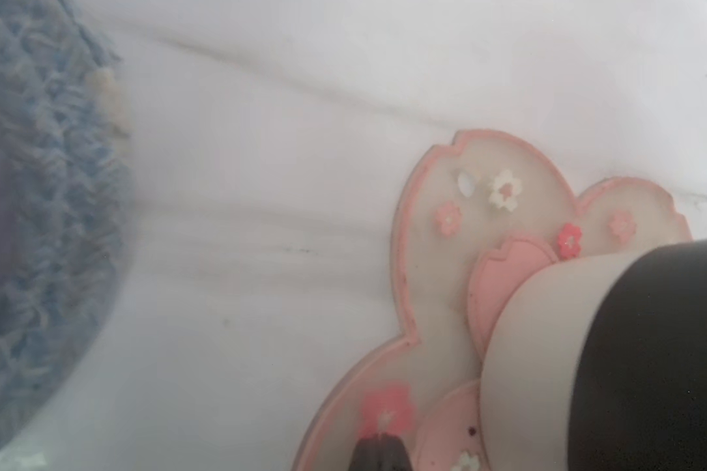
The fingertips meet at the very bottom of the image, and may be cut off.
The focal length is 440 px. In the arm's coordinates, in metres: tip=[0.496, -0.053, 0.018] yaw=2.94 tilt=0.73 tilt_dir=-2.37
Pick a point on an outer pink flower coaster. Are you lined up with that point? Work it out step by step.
Outer pink flower coaster: pixel (492, 217)
Going straight down, the gripper lands at: (372, 457)
Error right in the picture ≈ 0.035 m
Error up in the picture ≈ 0.052 m
Picture right, in the arm's axes = (cos(yaw), sin(yaw)) = (cos(2.94), sin(2.94)) = (-0.980, 0.200)
Picture up, in the arm's axes = (-sin(yaw), cos(yaw)) = (-0.200, -0.980)
Move = error right · picture right + error up · picture up = 0.035 · (-0.980, 0.200) + 0.052 · (-0.200, -0.980) = (-0.045, -0.044) m
Goal = tip + move = (0.496, -0.053) + (-0.045, -0.044) = (0.451, -0.097) m
Distance to move = √((-0.045)² + (-0.044)²) = 0.063 m
Lined up (within 0.02 m)? 0.063 ≥ 0.02, so no
